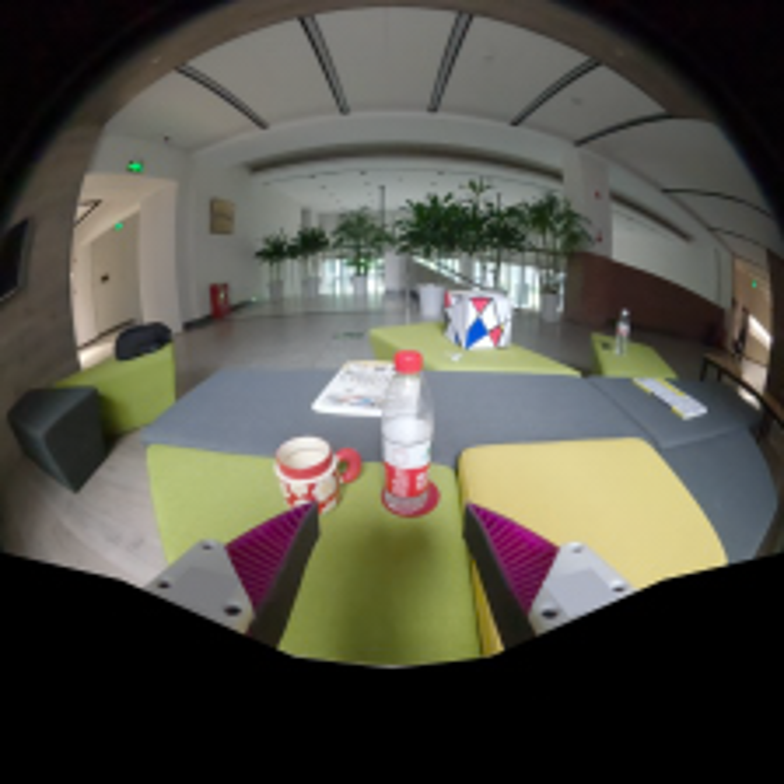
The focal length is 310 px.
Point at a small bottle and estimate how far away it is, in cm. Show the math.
Pixel: (407, 414)
Endpoints: (383, 434), (432, 434)
Span in the image = 432 - 383 = 49 px
True span ≈ 5.9 cm
Distance = focal length * true span / span in the image = 310 * 5.9 / 49 = 37.3 cm
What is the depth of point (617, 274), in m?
3.76
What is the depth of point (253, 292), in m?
5.87
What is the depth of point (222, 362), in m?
2.46
